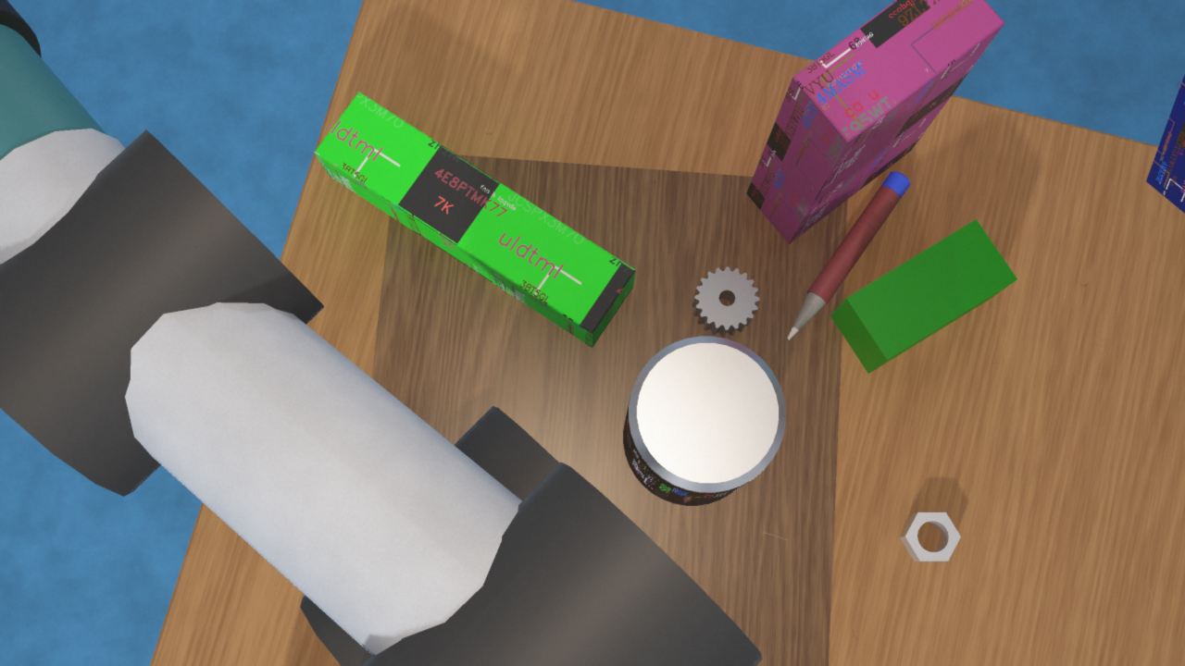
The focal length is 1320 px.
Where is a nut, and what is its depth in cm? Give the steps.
Pixel: (945, 530)
Edge pixels: (900, 536), (960, 536)
Span in the image = 960 - 900 = 60 px
Real span ~ 3.2 cm
Depth = focal length * real span / span in the image = 1320 * 3.2 / 60 = 70.4 cm
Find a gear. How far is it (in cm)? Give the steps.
Pixel: (730, 291)
Edge pixels: (697, 287), (753, 315)
Span in the image = sqrt((753 - 697)**2 + (315 - 287)**2) = 63 px
Real span ~ 3.4 cm
Depth = focal length * real span / span in the image = 1320 * 3.4 / 63 = 71.2 cm
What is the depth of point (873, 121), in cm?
57.3
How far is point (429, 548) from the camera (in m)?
0.452
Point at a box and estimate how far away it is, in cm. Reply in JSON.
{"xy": [866, 106], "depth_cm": 57.4}
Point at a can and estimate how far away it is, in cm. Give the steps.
Pixel: (703, 420)
Edge pixels: (627, 406), (782, 437)
Span in the image = sqrt((782 - 627)**2 + (437 - 406)**2) = 158 px
Real span ~ 7.3 cm
Depth = focal length * real span / span in the image = 1320 * 7.3 / 158 = 61.0 cm
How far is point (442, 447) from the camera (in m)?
0.486
